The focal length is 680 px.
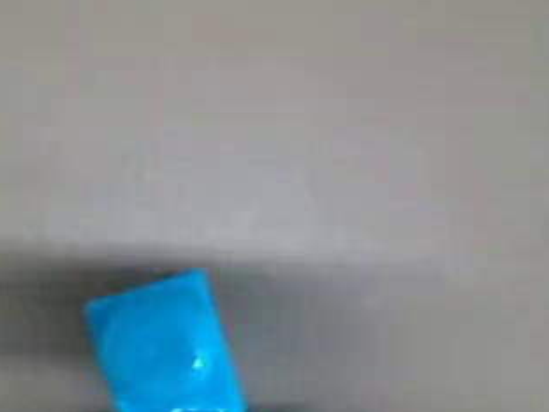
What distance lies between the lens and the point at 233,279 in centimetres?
21.3

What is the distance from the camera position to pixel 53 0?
0.704ft

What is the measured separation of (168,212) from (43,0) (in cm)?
7.7

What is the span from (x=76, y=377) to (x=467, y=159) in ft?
0.47

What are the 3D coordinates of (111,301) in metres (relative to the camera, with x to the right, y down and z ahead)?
(-0.040, 0.023, 0.164)

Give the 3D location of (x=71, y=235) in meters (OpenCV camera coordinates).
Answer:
(-0.063, 0.009, 0.208)

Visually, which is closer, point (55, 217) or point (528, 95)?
point (55, 217)

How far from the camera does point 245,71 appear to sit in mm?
220

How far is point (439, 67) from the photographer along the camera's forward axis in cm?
22.8

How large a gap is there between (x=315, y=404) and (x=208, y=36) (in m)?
0.12

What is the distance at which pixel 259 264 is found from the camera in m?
0.21

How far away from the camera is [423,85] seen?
0.23 meters

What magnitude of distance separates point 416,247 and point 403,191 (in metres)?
0.02

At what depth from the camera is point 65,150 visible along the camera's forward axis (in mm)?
211

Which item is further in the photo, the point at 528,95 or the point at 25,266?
the point at 528,95

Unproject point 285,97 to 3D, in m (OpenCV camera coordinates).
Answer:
(0.003, -0.034, 0.221)

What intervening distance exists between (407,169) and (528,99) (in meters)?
0.05

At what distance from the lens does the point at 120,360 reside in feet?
0.51

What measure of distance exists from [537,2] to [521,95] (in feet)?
0.11

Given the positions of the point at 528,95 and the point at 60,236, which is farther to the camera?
the point at 528,95

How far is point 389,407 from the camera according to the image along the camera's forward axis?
215 mm
